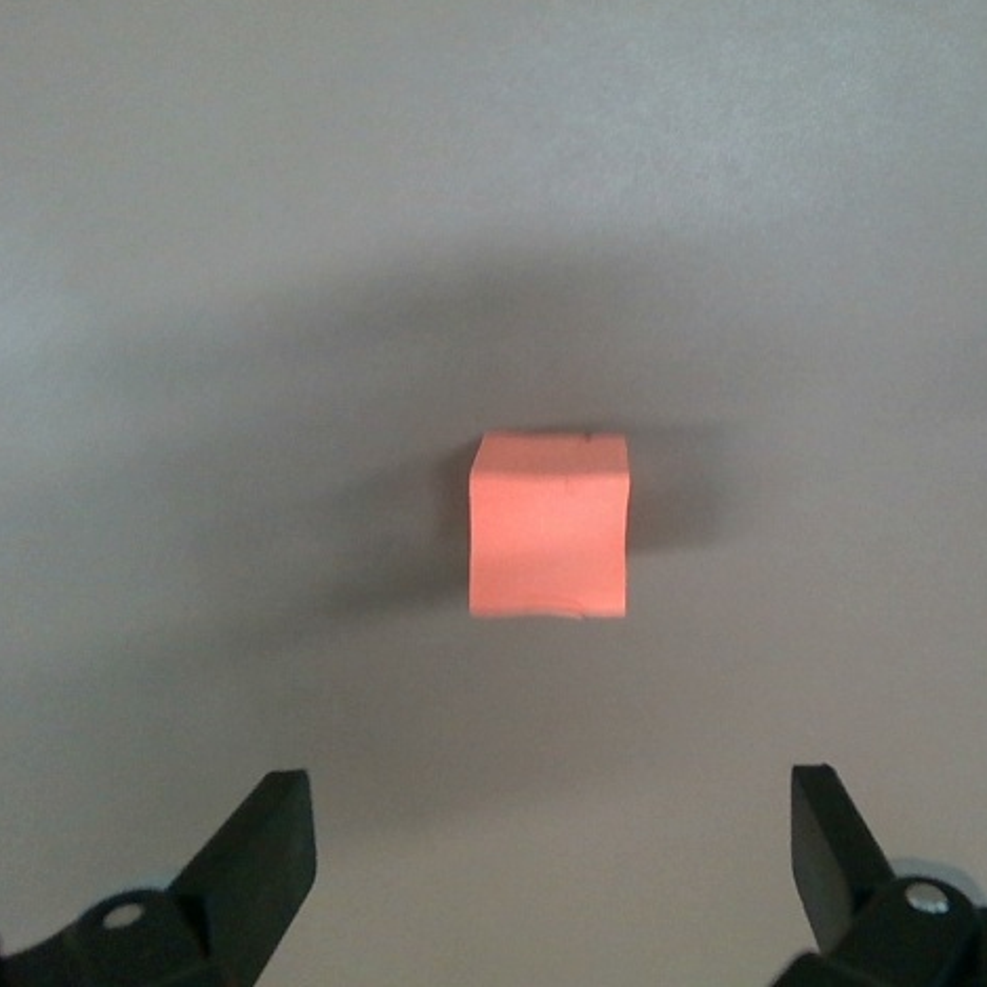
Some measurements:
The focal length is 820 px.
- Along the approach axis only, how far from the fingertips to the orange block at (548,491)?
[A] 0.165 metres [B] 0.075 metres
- A
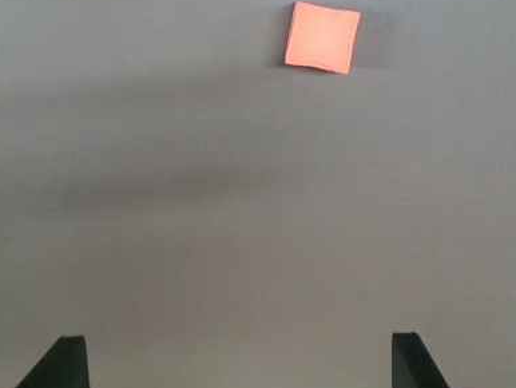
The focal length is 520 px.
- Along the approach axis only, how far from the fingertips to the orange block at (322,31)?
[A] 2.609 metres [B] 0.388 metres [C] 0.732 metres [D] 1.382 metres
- B
